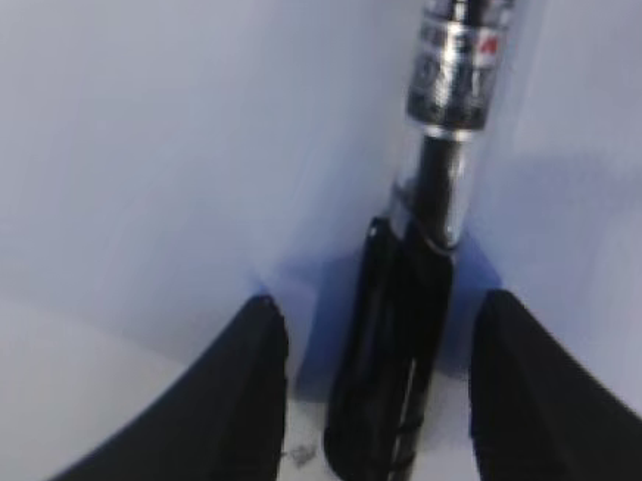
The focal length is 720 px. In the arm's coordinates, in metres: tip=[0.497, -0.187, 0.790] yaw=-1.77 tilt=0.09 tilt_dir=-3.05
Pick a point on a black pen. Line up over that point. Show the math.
Black pen: at (473, 15)
Spot straight below the gripper: (372, 314)
Offset right in the image ≈ 0.013 m
Offset up in the image ≈ 0.053 m
Image right, in the arm's axes = (cos(yaw), sin(yaw)) = (cos(-1.77), sin(-1.77)) = (-0.198, -0.980)
Image up, in the arm's axes = (-sin(yaw), cos(yaw)) = (0.980, -0.198)
Move = offset right × image right + offset up × image up = 0.013 × (-0.198, -0.980) + 0.053 × (0.980, -0.198) = (0.049, -0.023) m
Target = tip + move = (0.497, -0.187) + (0.049, -0.023) = (0.546, -0.210) m
Length of the move = √(0.049² + (-0.023)²) = 0.054 m
Lined up before the move (within 0.02 m)? 0.054 ≥ 0.02, so no
